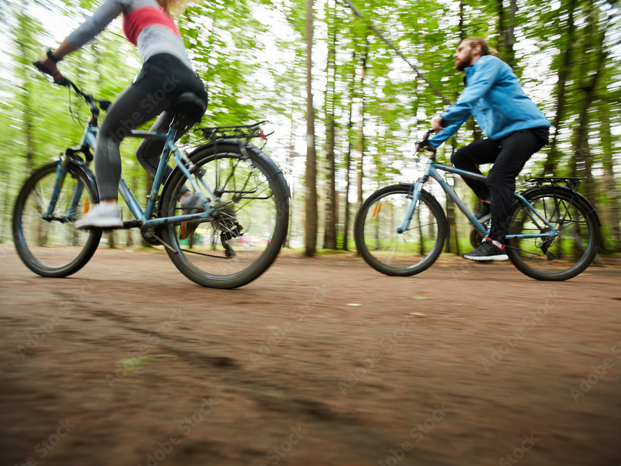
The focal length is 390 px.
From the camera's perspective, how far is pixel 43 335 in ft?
4.34

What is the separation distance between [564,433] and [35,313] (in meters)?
1.85

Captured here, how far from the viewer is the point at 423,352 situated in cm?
125

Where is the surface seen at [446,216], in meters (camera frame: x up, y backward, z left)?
(0.16, -3.96, -1.38)

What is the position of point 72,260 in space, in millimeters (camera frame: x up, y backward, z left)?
(-208, -3072, 1808)

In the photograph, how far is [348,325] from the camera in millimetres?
1638

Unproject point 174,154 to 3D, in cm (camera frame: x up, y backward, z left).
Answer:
(51, -262, 89)

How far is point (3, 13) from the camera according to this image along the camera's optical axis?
1061 cm

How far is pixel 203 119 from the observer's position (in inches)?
325

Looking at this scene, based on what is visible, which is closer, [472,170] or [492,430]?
[492,430]

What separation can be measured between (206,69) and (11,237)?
6547mm

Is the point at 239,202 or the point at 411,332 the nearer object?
the point at 411,332

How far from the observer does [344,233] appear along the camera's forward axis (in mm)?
13274

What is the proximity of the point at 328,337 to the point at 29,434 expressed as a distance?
2.97 feet

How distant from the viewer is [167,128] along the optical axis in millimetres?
2730

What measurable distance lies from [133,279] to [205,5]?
7.73m

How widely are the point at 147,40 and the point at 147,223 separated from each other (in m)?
1.14

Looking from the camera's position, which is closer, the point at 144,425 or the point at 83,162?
the point at 144,425

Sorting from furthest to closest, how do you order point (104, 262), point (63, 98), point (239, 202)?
point (63, 98) > point (104, 262) > point (239, 202)

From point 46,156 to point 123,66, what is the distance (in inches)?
272

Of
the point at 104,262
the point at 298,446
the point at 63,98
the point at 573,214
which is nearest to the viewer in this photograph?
the point at 298,446

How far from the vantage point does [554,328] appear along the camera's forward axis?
5.31ft

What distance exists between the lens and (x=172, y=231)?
2673 mm
